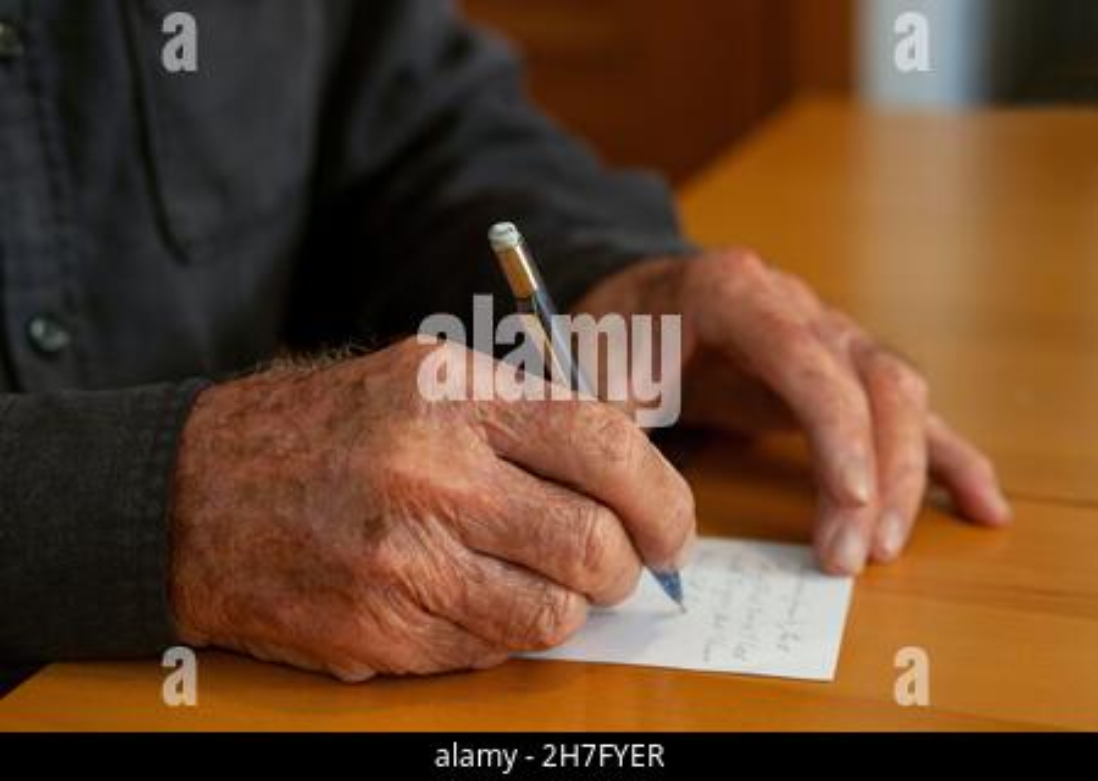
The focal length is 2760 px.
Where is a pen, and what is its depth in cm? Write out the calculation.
Location: (547, 335)
Edges: (498, 223), (684, 608)
Apparent size = √((684 - 498)² + (608 - 223)²) = 428 px
Real size ≈ 10.7 cm
Distance from the camera = focal length · real size / apparent size = 2760 · 10.7 / 428 = 69.0 cm
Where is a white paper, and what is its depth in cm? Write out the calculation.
Location: (728, 616)
Edges: (530, 655), (847, 601)
Apparent size = √((847 - 530)² + (655 - 601)²) = 322 px
Real size ≈ 8.3 cm
Distance from the camera = focal length · real size / apparent size = 2760 · 8.3 / 322 = 71.1 cm
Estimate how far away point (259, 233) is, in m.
0.92
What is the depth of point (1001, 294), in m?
0.97
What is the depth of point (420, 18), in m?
0.99
